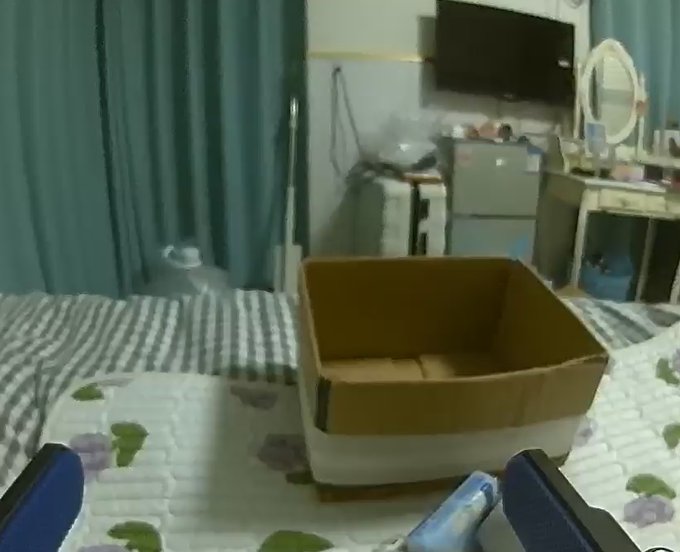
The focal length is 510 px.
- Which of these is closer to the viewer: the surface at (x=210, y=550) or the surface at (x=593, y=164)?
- The surface at (x=210, y=550).
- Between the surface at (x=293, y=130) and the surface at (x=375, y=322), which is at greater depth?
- The surface at (x=293, y=130).
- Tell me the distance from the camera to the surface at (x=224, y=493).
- 0.334 m.
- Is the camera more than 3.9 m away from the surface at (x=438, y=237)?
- No.
